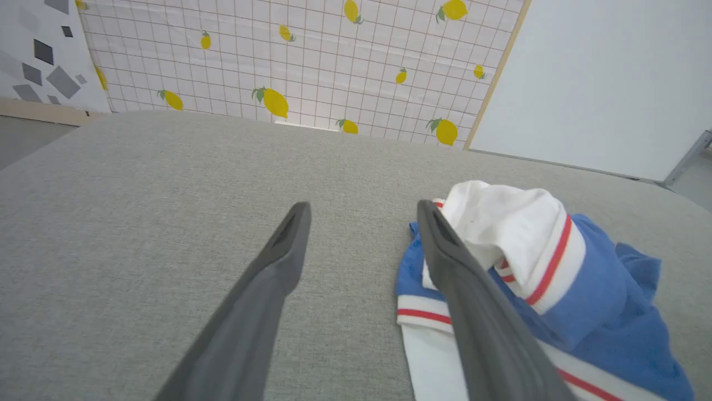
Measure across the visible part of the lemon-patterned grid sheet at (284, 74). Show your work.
Actual span ≈ 123.7 cm
Edges: (104, 74), (494, 74)
Span in pixels = 494 - 104 = 390 px
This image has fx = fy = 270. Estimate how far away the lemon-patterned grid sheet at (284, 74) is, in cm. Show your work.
Distance from the camera = focal length × actual span / span in pixels = 270 × 123.7 / 390 = 85.6 cm
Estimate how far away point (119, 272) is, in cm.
18.1
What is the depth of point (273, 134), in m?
0.381
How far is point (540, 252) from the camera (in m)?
0.157
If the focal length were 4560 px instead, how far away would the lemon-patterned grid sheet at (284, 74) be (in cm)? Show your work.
Distance from the camera = focal length × actual span / span in pixels = 4560 × 123.7 / 390 = 1446.3 cm
